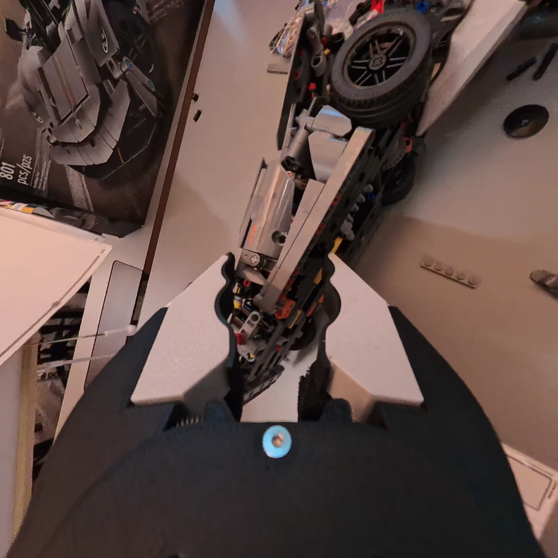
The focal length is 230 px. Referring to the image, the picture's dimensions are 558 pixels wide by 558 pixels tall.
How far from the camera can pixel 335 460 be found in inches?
1.82

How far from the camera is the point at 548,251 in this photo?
0.16 metres

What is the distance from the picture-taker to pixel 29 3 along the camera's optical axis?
23.5cm

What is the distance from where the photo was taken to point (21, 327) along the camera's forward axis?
16.7cm

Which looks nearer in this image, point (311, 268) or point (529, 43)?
point (311, 268)

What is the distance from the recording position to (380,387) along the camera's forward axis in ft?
0.21

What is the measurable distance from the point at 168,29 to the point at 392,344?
1.671 ft

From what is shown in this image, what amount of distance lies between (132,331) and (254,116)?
370 mm

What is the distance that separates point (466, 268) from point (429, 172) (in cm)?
8.8

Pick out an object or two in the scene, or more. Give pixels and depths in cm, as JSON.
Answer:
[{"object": "part-built lego car", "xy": [326, 187], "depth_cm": 11.6}, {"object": "white booklet", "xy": [39, 271], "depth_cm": 19.4}, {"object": "black disc", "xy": [525, 121], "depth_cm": 17.4}, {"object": "black wheel", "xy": [380, 63], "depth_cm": 11.1}]

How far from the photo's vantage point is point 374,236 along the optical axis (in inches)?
8.64

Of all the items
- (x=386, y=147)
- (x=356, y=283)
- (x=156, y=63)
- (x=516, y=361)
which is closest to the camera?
(x=356, y=283)

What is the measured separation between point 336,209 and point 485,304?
146 millimetres

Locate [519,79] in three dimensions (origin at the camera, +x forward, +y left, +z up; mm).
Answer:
(179, -184, 152)

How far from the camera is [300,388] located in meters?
0.20

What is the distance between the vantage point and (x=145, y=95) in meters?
0.34

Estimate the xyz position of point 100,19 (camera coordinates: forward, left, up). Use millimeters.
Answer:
(280, 214, 310)

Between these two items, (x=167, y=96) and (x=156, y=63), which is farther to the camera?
(x=167, y=96)
